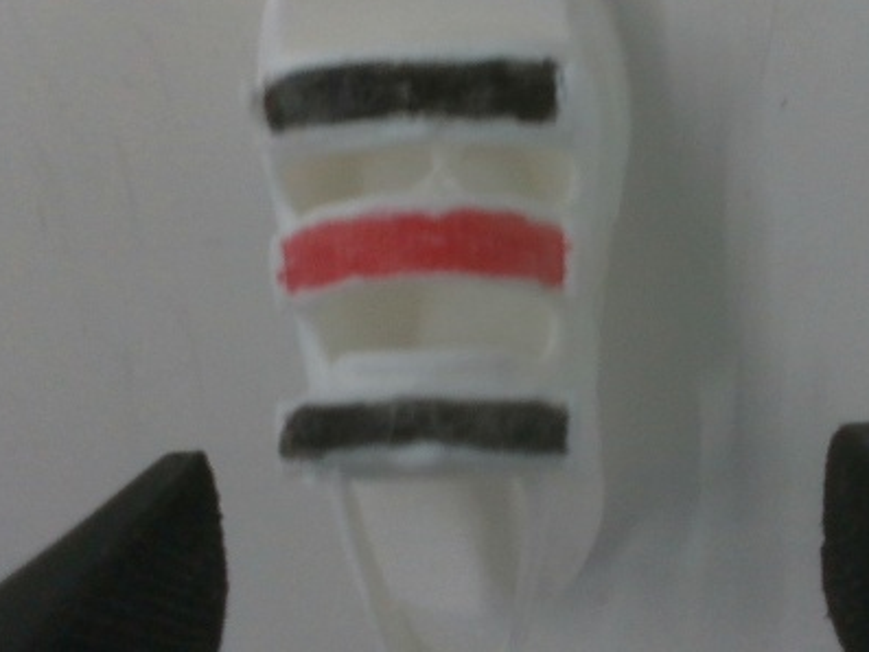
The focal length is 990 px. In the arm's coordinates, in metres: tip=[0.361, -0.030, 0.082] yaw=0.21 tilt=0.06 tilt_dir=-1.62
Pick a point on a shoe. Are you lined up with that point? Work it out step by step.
Shoe: at (427, 281)
Spot straight below the gripper: (533, 428)
Error right in the image ≈ -0.014 m
Error up in the image ≈ 0.019 m
Image right, in the arm's axes = (cos(yaw), sin(yaw)) = (cos(0.21), sin(0.21)) = (0.978, 0.208)
Image up, in the arm's axes = (-sin(yaw), cos(yaw)) = (-0.208, 0.978)
Move = error right × image right + error up × image up = -0.014 × (0.978, 0.208) + 0.019 × (-0.208, 0.978) = (-0.018, 0.016) m
New position = tip + move = (0.361, -0.030) + (-0.018, 0.016) = (0.343, -0.014) m
Length of the move = √((-0.018)² + 0.016²) = 0.024 m
Lined up (within 0.02 m)? 0.024 ≥ 0.02, so no
